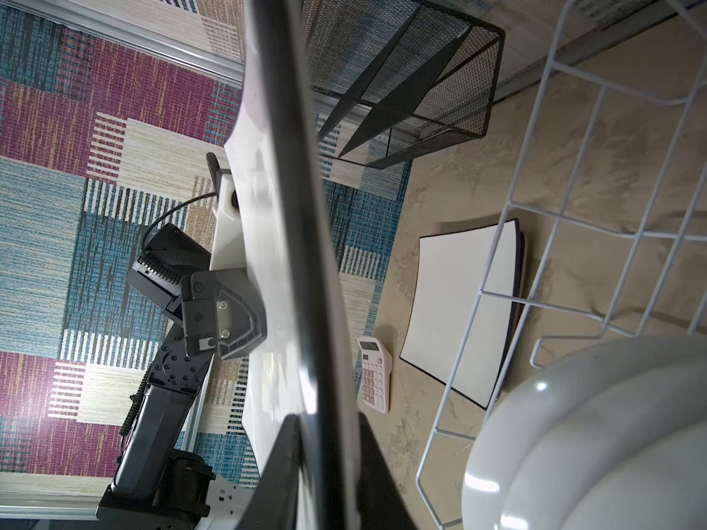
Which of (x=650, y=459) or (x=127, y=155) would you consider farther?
(x=127, y=155)

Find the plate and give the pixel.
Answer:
(272, 239)

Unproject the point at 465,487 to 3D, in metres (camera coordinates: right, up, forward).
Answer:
(0.062, -0.118, 0.177)

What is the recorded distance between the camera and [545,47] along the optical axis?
1.411 ft

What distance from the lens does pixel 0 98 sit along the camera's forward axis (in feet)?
1.75

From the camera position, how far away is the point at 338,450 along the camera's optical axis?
65 millimetres

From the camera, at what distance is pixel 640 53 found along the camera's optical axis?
322mm

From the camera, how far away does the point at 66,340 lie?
623mm

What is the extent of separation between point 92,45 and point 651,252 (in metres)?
0.95

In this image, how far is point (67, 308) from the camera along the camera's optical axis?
0.62 meters

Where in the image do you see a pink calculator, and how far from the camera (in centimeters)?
(374, 373), 67.2 centimeters

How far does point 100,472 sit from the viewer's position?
683 millimetres

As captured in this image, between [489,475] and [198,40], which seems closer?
[489,475]

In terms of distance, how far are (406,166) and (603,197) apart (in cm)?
54.0

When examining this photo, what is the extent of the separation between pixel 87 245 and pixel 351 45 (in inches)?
26.67

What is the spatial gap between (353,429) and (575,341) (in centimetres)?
34.0

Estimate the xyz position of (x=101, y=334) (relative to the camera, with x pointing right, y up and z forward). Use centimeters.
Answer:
(-59.0, -15.2, 64.5)

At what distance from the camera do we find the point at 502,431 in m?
0.17

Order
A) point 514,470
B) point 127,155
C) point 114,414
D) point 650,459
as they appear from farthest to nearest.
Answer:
point 114,414 → point 127,155 → point 514,470 → point 650,459
